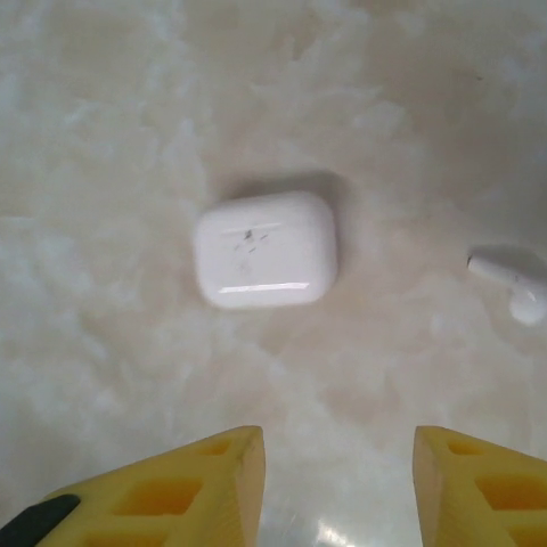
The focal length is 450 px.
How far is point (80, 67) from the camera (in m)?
0.223
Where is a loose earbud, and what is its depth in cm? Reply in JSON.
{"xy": [516, 284], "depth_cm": 16.8}
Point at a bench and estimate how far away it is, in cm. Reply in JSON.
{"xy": [108, 103], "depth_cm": 21.8}
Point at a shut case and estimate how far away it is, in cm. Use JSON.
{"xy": [266, 247], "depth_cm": 17.3}
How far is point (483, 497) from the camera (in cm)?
6.3
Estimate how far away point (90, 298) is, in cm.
21.8
